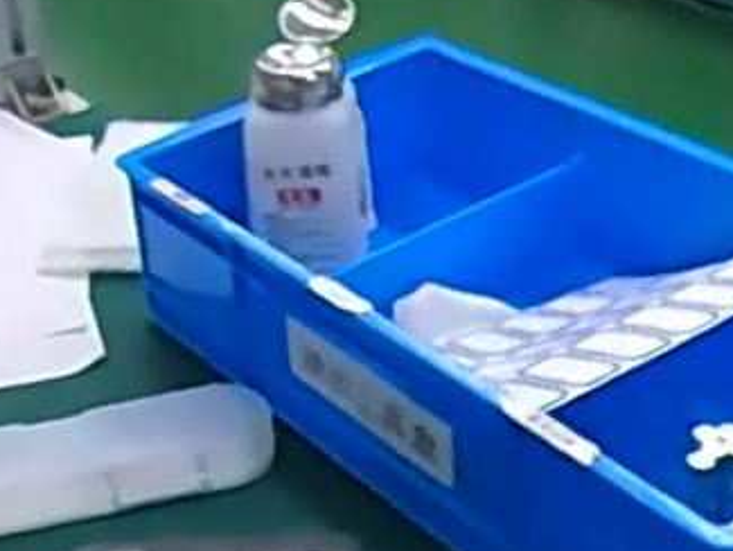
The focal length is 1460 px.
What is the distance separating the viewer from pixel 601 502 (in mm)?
470

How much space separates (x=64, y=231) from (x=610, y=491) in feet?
1.297

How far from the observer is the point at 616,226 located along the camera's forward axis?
67.6 cm

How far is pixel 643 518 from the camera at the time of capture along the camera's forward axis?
461 millimetres

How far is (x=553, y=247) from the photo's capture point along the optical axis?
26.72 inches

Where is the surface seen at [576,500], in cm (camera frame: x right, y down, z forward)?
(6.6, 7.1, 47.6)

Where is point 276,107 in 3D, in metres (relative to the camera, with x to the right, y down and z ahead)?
(-0.040, -0.074, 0.638)

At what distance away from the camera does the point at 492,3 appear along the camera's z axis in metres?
1.187

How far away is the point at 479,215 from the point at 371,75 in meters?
0.120

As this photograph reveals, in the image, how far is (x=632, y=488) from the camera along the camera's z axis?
0.462m

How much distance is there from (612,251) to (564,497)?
22.3 centimetres

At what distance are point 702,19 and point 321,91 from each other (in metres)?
0.448

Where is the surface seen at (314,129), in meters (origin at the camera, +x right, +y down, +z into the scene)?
(-0.023, -0.064, 0.640)

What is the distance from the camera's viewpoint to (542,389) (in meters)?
0.530

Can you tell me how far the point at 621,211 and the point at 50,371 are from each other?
272 mm

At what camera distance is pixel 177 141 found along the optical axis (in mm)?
664

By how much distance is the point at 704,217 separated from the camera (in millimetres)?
649

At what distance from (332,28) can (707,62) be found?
0.445m
